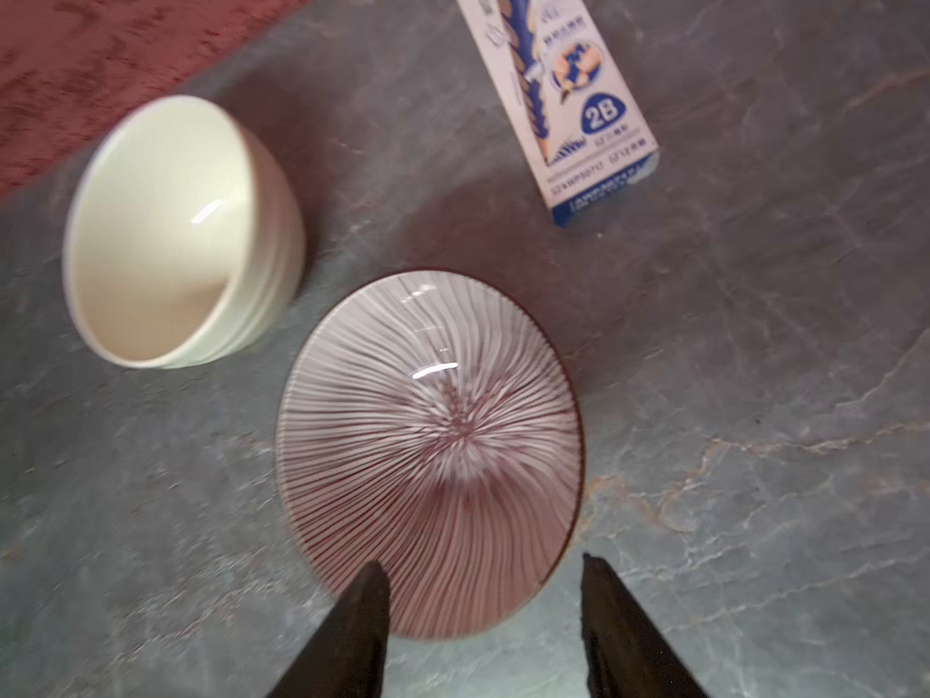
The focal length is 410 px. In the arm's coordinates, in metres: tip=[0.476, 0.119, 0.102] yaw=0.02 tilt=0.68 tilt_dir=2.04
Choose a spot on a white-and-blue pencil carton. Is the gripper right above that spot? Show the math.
White-and-blue pencil carton: pixel (572, 96)
Where the gripper would land: (536, 519)
Offset right in the image ~ 0.016 m
Offset up in the image ~ 0.163 m
Image right, in the arm's axes = (cos(yaw), sin(yaw)) = (cos(0.02), sin(0.02)) = (1.000, 0.020)
Image up, in the arm's axes = (-sin(yaw), cos(yaw)) = (-0.020, 1.000)
Move = offset right * image right + offset up * image up = 0.016 * (1.000, 0.020) + 0.163 * (-0.020, 1.000) = (0.013, 0.163) m
Target = tip + move = (0.476, 0.119) + (0.013, 0.163) = (0.489, 0.282) m
Length of the move = sqrt(0.013**2 + 0.163**2) = 0.164 m
Lined up (within 0.02 m)? 0.164 >= 0.02, so no
